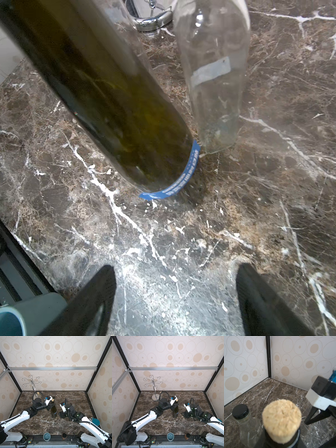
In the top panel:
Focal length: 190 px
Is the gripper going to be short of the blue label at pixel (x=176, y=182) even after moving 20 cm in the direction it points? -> No
